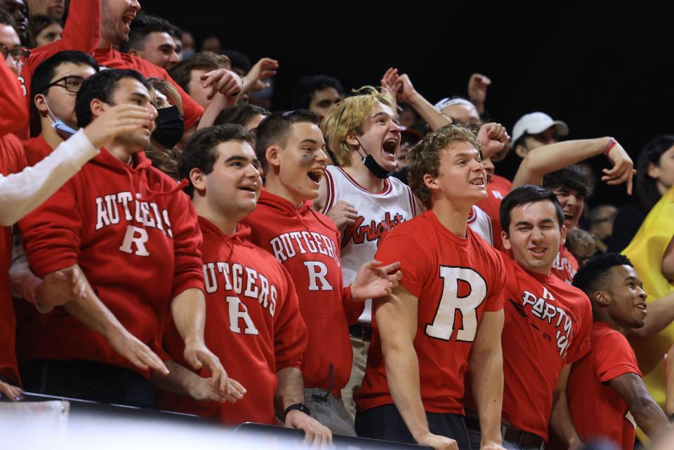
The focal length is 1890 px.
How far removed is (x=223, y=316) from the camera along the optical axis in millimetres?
6605

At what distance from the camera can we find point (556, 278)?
9008mm

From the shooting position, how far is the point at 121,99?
6227 millimetres

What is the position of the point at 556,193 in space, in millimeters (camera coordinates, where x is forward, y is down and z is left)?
(11180, -185, -1298)

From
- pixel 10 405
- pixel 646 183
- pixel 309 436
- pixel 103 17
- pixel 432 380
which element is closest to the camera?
pixel 10 405

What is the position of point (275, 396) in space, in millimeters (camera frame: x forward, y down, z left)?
(6828, 620, 222)

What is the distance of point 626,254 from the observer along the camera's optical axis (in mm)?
10492

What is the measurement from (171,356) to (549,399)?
228 centimetres

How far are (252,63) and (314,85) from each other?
5.38 meters

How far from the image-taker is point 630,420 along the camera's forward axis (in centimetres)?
888

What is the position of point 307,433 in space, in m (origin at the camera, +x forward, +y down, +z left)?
(6.09, 0.67, 0.09)

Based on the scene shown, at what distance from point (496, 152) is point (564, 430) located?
2.11 m

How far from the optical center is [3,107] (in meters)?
5.53

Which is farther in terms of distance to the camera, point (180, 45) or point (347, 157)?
point (180, 45)

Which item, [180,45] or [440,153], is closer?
[440,153]

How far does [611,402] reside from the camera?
345 inches

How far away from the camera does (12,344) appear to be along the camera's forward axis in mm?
5598

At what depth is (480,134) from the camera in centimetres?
993

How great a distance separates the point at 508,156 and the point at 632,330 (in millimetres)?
7109

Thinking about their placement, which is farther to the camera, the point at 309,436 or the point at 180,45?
the point at 180,45

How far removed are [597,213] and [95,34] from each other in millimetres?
8635

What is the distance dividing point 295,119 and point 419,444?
2.03m

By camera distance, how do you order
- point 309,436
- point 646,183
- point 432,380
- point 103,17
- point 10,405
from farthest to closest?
1. point 646,183
2. point 103,17
3. point 432,380
4. point 309,436
5. point 10,405
